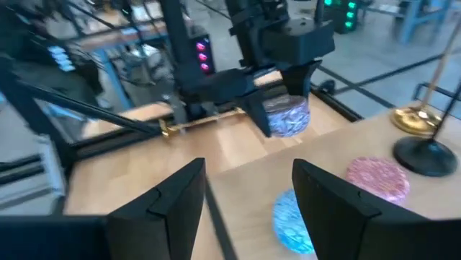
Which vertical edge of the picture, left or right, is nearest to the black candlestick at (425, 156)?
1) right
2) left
1
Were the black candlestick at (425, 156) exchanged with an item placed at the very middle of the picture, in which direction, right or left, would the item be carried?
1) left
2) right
2
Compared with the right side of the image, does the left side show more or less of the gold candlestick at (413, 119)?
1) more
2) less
2
